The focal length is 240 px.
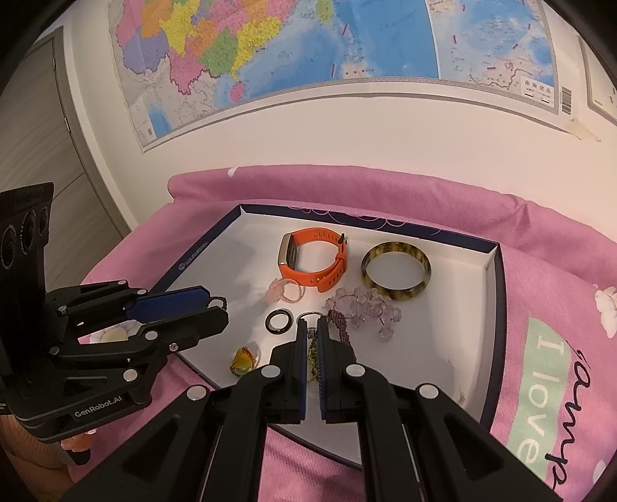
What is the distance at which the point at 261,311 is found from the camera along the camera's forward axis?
198 mm

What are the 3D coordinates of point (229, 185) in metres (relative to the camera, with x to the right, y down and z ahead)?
(-0.144, -0.148, 0.390)

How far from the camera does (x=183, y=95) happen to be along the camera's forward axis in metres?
0.32

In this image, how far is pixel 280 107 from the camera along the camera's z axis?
26.6 centimetres

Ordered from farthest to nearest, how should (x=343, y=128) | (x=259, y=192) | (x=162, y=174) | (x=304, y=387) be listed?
(x=162, y=174) > (x=259, y=192) > (x=343, y=128) > (x=304, y=387)

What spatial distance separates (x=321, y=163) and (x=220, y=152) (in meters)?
0.21

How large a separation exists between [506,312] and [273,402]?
14.9cm

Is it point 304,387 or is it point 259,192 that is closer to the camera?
point 304,387

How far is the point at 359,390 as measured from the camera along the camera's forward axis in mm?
71

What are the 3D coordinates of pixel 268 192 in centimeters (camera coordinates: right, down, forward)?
(-6.4, -11.6, 35.2)

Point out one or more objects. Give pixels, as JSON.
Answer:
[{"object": "door", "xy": [39, 155]}, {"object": "silver ring", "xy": [309, 315]}, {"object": "black ring", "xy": [280, 321]}]

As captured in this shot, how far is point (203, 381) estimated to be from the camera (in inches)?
6.30

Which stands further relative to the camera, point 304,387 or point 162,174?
point 162,174

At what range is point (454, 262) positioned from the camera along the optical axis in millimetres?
185

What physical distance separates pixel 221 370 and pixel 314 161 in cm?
27.8

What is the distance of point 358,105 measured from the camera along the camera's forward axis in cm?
21.8

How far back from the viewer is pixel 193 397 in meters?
0.06

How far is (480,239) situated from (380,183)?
134mm
